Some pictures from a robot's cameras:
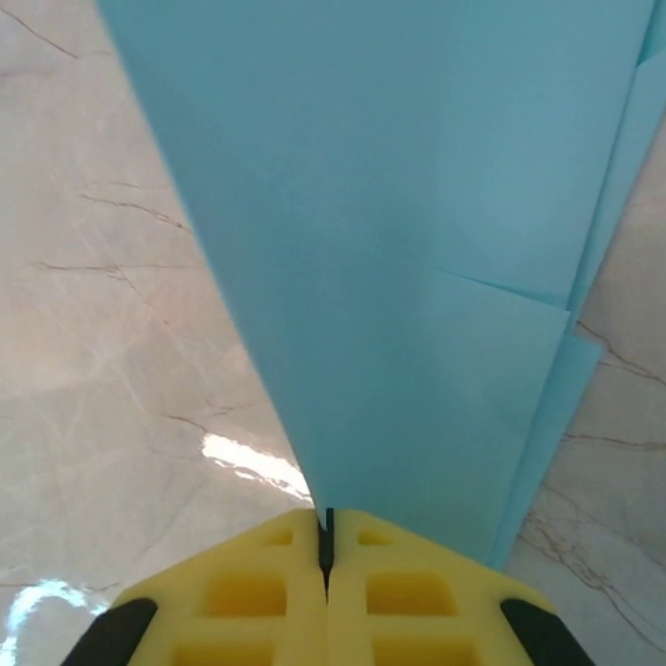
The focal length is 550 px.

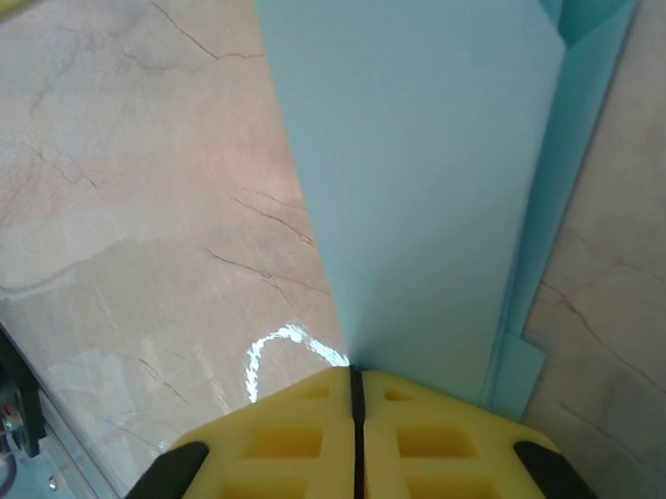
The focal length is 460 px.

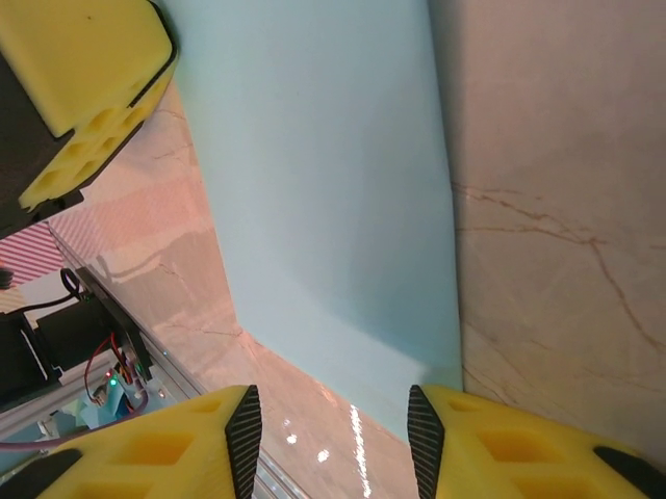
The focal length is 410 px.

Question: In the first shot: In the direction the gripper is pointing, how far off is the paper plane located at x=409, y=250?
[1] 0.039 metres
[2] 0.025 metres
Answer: 2

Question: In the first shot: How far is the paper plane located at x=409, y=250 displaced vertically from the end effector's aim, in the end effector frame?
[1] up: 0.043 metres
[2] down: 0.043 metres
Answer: 1

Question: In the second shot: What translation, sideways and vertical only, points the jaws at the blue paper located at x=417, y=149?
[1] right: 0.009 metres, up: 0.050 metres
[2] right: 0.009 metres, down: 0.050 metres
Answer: 1

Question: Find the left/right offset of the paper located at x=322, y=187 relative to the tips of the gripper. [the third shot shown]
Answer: Left: 0.003 metres.

